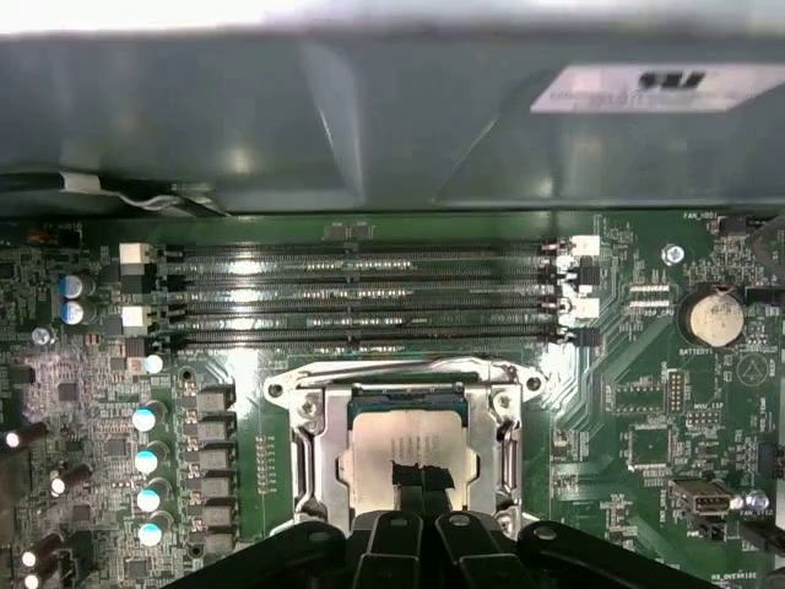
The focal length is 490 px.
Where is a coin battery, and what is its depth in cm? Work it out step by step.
Pixel: (712, 315)
Edge pixels: (696, 300), (735, 339)
Size in the image = √((735 − 696)² + (339 − 300)²) = 55 px
True size ≈ 2.1 cm
Distance = focal length × true size ÷ size in the image = 490 × 2.1 ÷ 55 = 18.7 cm
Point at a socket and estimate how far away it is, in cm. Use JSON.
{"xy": [306, 430], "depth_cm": 17.7}
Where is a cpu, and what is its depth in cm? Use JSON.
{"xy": [405, 448], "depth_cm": 17.3}
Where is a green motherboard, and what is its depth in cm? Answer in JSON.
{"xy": [626, 405], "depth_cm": 18.4}
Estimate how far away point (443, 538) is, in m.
0.105
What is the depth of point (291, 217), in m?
0.174
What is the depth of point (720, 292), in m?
0.174
